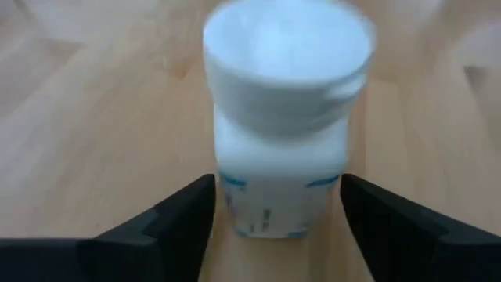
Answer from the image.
Tell the distance of the fingers tips to the bottle.
Approximately 61 mm.
